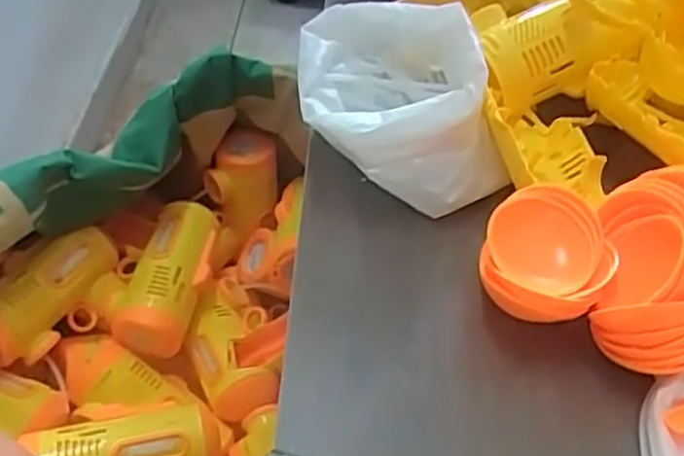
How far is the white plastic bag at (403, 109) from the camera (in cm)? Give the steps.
Edge pixels: (430, 5), (431, 218)
Physical size ≈ 12.5 cm
Size in the image = √((431 - 430)² + (218 - 5)²) = 213 px
Focal length ≈ 760 px
Depth = focal length × physical size / size in the image = 760 × 12.5 / 213 = 44.6 cm
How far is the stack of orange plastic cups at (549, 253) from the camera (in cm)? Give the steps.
Edge pixels: (479, 256), (618, 257)
Physical size ≈ 7.0 cm
Size in the image = √((618 - 479)² + (257 - 256)²) = 139 px
Depth = focal length × physical size / size in the image = 760 × 7.0 / 139 = 38.3 cm
